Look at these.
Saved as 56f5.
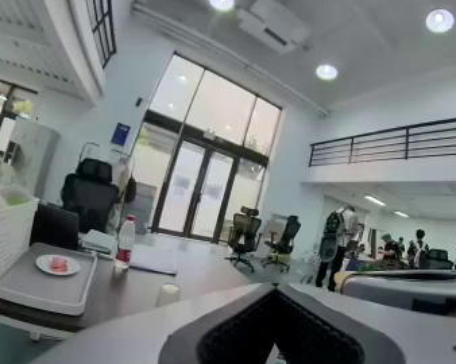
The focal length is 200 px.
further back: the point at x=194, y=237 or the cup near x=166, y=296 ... The point at x=194, y=237
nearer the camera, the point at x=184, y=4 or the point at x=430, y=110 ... The point at x=430, y=110
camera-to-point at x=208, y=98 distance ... 5.17 m
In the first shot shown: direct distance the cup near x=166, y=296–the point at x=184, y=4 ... 6.11 m
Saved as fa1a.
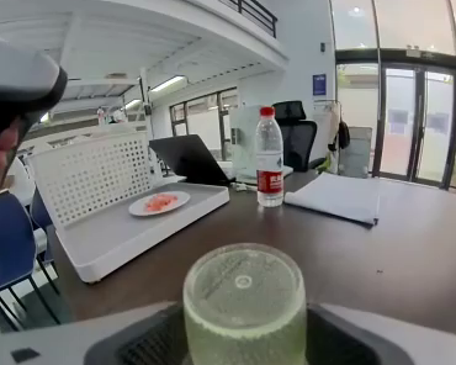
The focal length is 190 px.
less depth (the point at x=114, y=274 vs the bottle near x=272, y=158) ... The point at x=114, y=274
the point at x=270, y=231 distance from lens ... 0.32 m
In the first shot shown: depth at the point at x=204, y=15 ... 4.46 m
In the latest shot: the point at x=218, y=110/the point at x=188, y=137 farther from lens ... The point at x=218, y=110
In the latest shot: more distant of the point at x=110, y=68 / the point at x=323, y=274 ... The point at x=110, y=68
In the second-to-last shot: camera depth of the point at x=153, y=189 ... 4.52 m
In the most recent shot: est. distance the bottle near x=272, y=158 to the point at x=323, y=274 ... 0.26 m
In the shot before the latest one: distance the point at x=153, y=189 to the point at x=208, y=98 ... 2.63 m
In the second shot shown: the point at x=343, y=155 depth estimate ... 3.39 m
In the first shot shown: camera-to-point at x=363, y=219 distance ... 6.15 m
